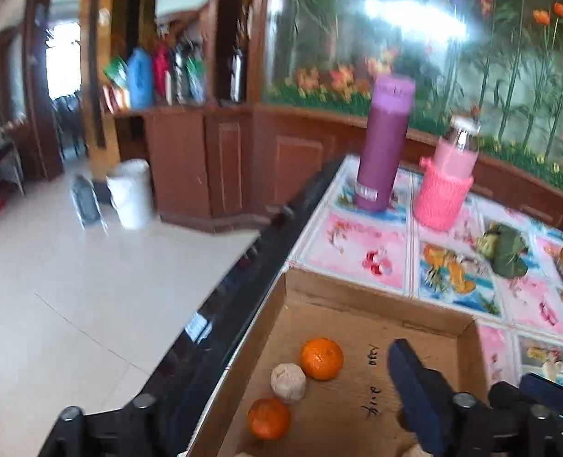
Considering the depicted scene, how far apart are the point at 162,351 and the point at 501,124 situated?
1.829 m

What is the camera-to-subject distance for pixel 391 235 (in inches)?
15.69

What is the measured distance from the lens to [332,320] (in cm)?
26.3

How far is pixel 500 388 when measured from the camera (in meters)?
0.112

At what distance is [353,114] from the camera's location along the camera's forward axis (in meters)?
1.221

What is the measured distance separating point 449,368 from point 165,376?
0.270 metres

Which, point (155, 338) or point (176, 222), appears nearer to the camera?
point (155, 338)

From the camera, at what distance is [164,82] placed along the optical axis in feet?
4.666

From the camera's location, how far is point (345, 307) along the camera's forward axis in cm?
27.0

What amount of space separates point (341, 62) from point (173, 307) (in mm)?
1357

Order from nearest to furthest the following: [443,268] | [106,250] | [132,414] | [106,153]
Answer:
[132,414]
[443,268]
[106,250]
[106,153]

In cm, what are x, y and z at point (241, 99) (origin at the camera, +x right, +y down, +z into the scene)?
(-21.7, -68.8, 138.7)

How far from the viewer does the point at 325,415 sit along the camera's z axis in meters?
0.182

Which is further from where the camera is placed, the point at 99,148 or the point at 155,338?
the point at 99,148

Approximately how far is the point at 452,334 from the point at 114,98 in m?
1.952

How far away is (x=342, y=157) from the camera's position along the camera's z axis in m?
0.634

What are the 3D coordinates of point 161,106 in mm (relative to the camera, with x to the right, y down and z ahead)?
(-664, -686, 1362)

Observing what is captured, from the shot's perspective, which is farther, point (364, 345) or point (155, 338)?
point (155, 338)

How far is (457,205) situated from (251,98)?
1.199m

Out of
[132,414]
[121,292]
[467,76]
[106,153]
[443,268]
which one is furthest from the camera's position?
[106,153]

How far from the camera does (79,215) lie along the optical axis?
65.40 inches

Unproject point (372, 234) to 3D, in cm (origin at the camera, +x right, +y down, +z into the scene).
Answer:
(13.3, 0.8, 39.9)

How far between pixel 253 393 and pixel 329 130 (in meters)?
1.219
